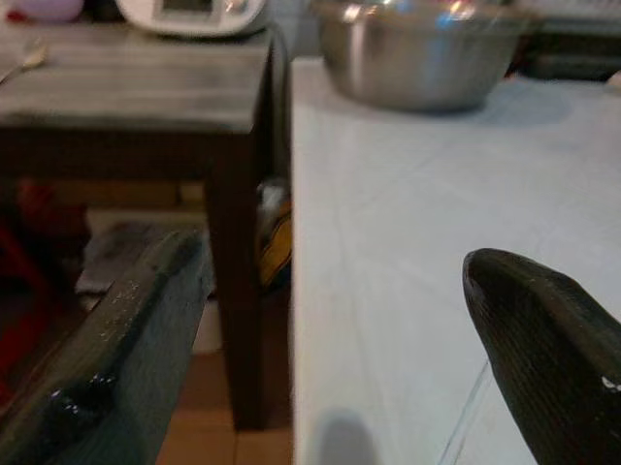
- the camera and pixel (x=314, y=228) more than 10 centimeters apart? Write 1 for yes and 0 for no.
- 1
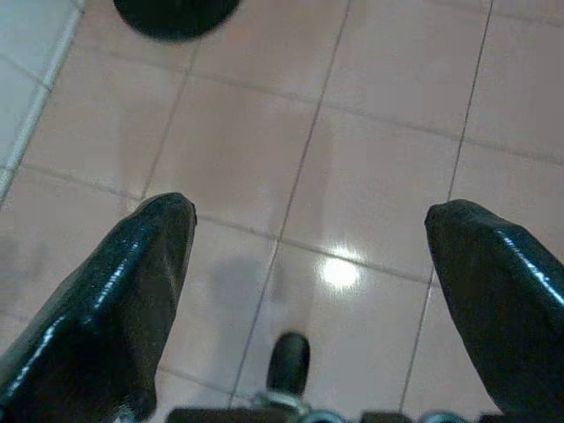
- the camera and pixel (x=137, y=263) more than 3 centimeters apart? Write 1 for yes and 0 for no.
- 1
